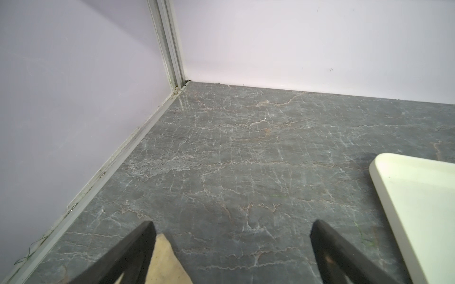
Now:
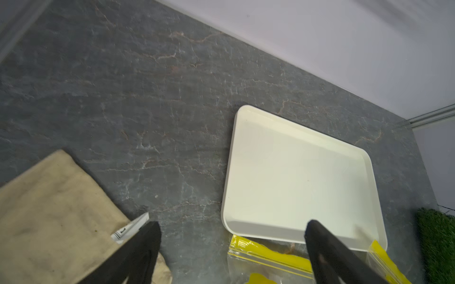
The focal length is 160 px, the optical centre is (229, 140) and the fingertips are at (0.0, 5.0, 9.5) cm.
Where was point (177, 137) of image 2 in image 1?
[293, 211]
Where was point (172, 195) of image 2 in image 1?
out of view
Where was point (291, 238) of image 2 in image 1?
out of view
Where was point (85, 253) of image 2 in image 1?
out of view
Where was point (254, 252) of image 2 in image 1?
out of view
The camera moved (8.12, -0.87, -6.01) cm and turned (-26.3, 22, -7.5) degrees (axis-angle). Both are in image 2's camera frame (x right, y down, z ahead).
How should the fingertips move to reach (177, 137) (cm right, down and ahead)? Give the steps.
Same point in image 1: (293, 211)
Lens distortion: small
Corrected for the turn = (293, 211) rotated by (26.3, -22, 7.5) degrees = (221, 134)
Disparity in x = 221 - 177 = 44 px
Pixels from centre = 221 - 229 = -8 px
Depth = (focal length · move right - pixels from centre · move ahead) / disparity = (160 · 8.12 - (-8) · (-6.01)) / 44 = (1299.2 - 48.08) / 44 = 1251.12 / 44 = 28.4 cm
Right of the camera ≈ -9.1 cm
Down from the camera ≈ -0.4 cm
Offset = (right, down, depth) - fingertips = (-9.1, -0.4, 28.4) - (0.0, 5.0, 9.5) = (-9.1, -5.4, 18.9) cm
Between the fingers? no
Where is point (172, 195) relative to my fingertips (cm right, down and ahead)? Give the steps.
Same point in image 1: out of view, so can't triangulate
Depth ≈ 25.2 cm
Right of the camera ≈ -9.0 cm
Down from the camera ≈ 8.2 cm
Offset = (right, down, depth) - fingertips = (-9.0, 8.2, 25.2) - (0.0, 5.0, 9.5) = (-9.0, 3.2, 15.7) cm
Between the fingers? no
